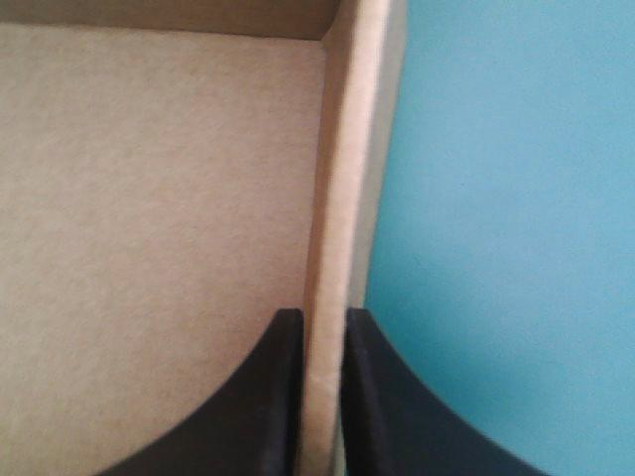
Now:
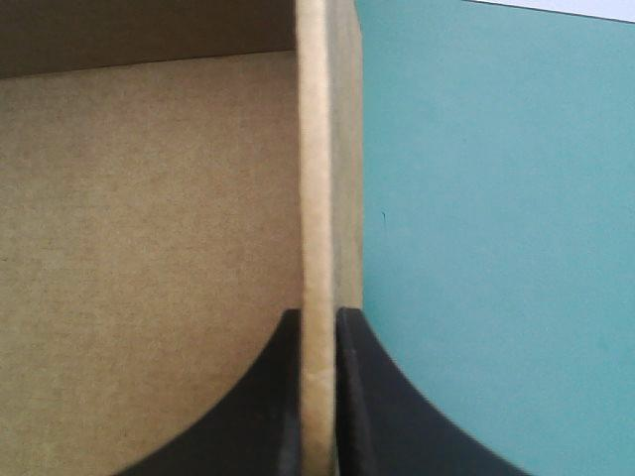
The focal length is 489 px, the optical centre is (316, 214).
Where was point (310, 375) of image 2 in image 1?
moved
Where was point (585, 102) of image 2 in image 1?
out of view
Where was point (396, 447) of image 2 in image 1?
on the gripper
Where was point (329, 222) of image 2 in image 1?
moved
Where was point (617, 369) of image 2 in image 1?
out of view
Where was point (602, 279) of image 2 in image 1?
out of view
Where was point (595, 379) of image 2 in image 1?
out of view
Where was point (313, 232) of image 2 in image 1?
moved
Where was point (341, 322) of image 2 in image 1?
on the gripper
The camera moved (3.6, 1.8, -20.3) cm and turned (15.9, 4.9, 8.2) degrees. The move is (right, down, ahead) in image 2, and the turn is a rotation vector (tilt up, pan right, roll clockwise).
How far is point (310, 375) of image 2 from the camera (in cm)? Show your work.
Match in image 1: it moved, so can't triangulate
Depth by eye ≈ 9.2 cm
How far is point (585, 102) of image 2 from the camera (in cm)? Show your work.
Match in image 1: out of view, so can't triangulate
Depth by eye ≈ 39.2 cm
